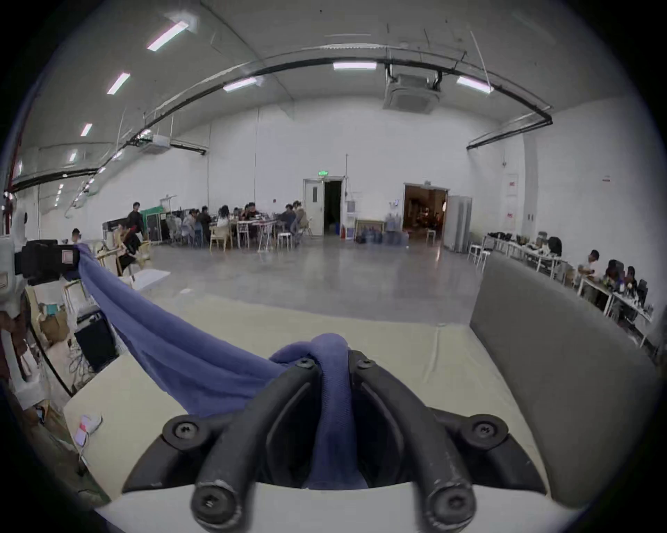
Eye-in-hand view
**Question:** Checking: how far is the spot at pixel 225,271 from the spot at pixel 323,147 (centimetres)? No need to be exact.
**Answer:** 523 cm

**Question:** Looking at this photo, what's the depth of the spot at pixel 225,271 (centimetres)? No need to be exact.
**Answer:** 354 cm

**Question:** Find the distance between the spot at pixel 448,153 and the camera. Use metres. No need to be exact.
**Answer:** 5.44 m

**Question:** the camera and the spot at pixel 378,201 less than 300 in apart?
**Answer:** yep

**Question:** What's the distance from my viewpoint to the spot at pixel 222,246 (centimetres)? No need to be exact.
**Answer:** 532 cm

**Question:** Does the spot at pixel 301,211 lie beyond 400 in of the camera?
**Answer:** nope

